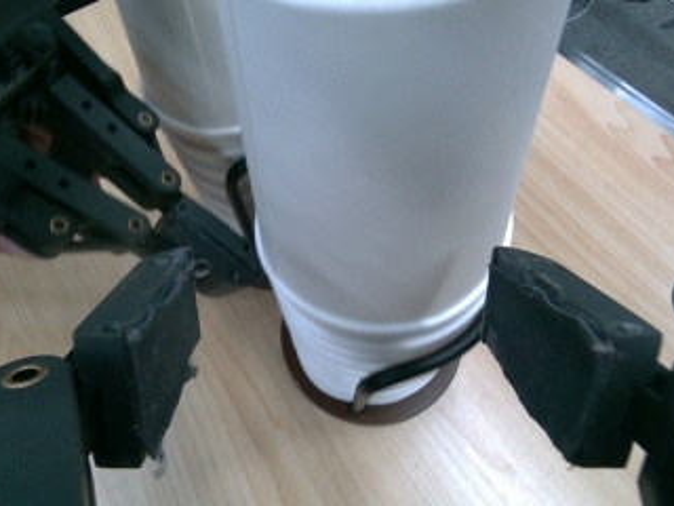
(1) Find the distance between point column 93, row 135 and the camera. Give it in meters. Roughly is fine. Leave out the unit.
Solution: 0.15
(2) how far away is point column 415, row 327 from the camera in this shot
Give it in meters. Roughly is fine. Leave out the unit.
Solution: 0.15
(3) Which is the closer of the two, point column 314, row 485 or point column 363, row 344?
Solution: point column 363, row 344
(4) Depth estimate for point column 443, row 55, please. Give it in meters. Roughly is fine. Leave out the unit.
Solution: 0.08
(5) Guess how far point column 209, row 380 is from the lens. Give it in meters. Roughly is fine. Leave out the unit.
Solution: 0.28
(6) How far from point column 409, row 47 is point column 415, row 327 (meters)? Roughly is fine. Leave out the unit.
Solution: 0.09
(7) Estimate the distance between the camera and point column 409, row 47. Give it in meters. Roughly is fine. Leave out the unit.
Solution: 0.08
(8) Based on this photo, what's the distance between point column 363, row 344 and point column 443, row 55 (meters)? Roughly is fine. Leave out the unit.
Solution: 0.10
